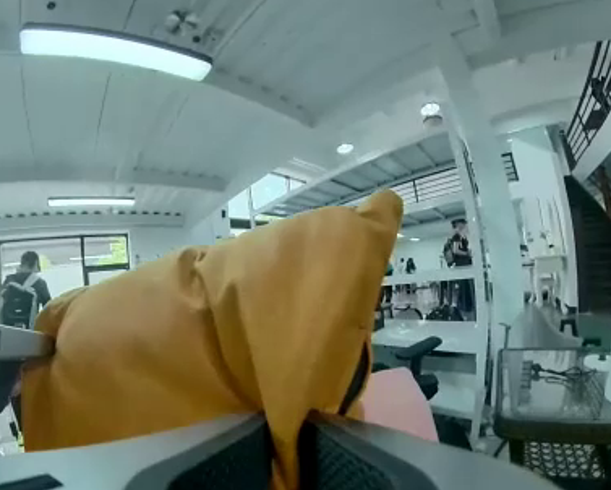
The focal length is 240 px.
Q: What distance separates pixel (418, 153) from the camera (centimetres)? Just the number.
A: 166
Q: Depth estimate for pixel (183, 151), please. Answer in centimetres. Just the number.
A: 296
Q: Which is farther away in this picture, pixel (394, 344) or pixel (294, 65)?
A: pixel (294, 65)
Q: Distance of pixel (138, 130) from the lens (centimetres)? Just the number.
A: 230
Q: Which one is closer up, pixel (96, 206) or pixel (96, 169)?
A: pixel (96, 169)
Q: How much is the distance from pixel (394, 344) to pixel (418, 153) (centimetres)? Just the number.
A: 132
